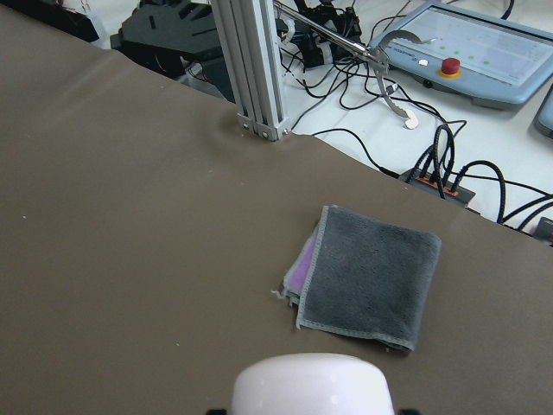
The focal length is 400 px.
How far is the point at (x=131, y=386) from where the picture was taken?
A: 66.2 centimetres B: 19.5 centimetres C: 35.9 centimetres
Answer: C: 35.9 centimetres
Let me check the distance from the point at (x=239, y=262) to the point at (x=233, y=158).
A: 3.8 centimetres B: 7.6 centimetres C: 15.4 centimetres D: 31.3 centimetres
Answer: C: 15.4 centimetres
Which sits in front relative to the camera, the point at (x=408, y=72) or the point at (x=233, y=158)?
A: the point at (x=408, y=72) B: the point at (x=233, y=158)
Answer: B: the point at (x=233, y=158)
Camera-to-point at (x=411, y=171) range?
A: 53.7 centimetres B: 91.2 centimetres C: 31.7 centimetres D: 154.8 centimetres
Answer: A: 53.7 centimetres
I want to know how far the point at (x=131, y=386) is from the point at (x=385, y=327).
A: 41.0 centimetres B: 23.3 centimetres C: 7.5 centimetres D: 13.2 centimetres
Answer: B: 23.3 centimetres
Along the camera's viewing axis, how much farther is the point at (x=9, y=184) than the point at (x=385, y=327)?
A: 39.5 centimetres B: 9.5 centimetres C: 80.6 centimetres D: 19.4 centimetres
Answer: D: 19.4 centimetres
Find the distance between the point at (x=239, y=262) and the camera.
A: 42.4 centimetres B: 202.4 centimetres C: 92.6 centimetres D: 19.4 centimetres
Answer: A: 42.4 centimetres
